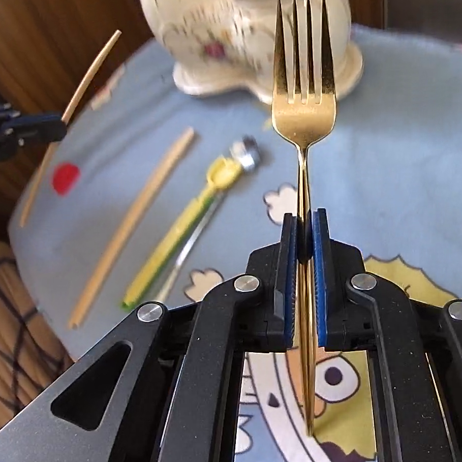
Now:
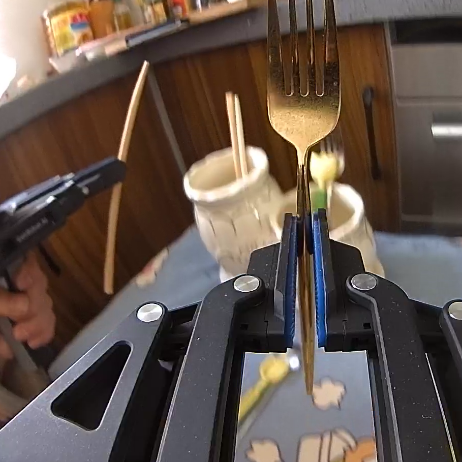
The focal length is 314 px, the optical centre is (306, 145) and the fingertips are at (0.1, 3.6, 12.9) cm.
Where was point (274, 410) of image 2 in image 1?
[221, 225]
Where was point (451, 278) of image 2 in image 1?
[443, 87]
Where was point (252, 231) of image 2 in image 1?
out of view
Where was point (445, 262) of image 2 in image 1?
[436, 62]
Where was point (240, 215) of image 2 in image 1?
out of view
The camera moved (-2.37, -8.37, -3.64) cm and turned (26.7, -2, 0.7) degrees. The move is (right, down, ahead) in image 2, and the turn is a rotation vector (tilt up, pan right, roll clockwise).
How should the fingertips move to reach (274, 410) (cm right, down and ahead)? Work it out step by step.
Same point in image 1: (221, 225)
Lens distortion: too large to triangulate
Depth ≈ 19.6 cm
Right of the camera ≈ -2.7 cm
Down from the camera ≈ 22.8 cm
From the fingertips = (right, down, depth) - fingertips = (-2.7, 22.8, 19.6) - (0.1, 3.6, 12.9) = (-2.8, 19.2, 6.7) cm
Would closing now pinch that exact spot? no
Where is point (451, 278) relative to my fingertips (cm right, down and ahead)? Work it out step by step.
Same point in image 1: (443, 87)
Lens distortion: too large to triangulate
Depth ≈ 28.9 cm
Right of the camera ≈ 15.5 cm
Down from the camera ≈ 14.3 cm
From the fingertips = (right, down, depth) - fingertips = (15.5, 14.3, 28.9) - (0.1, 3.6, 12.9) = (15.4, 10.7, 16.0) cm
Would closing now pinch that exact spot? no
